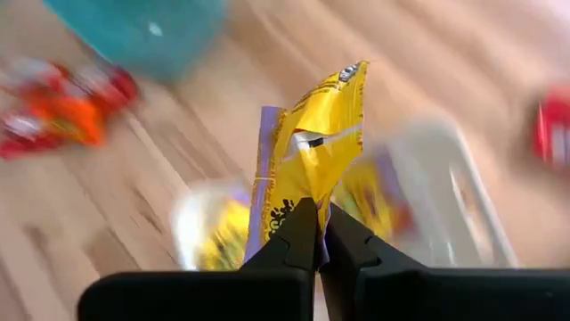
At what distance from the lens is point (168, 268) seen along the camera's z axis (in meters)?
0.282

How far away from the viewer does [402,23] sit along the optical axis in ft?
0.890

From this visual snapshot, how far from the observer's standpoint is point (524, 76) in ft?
0.803

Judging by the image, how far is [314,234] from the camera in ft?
0.248

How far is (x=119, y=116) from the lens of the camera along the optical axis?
1.039 ft

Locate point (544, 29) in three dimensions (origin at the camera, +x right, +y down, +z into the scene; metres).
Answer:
(0.219, -0.112, 0.246)

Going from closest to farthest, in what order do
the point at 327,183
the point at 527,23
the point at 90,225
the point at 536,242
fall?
the point at 327,183 → the point at 536,242 → the point at 527,23 → the point at 90,225

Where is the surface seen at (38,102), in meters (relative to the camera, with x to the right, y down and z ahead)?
(-0.284, -0.065, 0.322)

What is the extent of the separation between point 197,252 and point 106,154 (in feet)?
0.495

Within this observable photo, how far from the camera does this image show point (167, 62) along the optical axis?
11.57 inches

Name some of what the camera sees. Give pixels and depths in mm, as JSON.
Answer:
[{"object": "yellow candy packet", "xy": [311, 142], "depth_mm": 101}]

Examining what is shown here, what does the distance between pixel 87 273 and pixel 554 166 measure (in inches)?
17.50

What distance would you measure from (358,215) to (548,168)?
158mm

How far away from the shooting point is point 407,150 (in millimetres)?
255

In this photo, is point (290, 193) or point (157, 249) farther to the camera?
point (157, 249)

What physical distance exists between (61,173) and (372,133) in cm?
34.0

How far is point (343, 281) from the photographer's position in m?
0.068

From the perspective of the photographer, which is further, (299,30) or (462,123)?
(299,30)
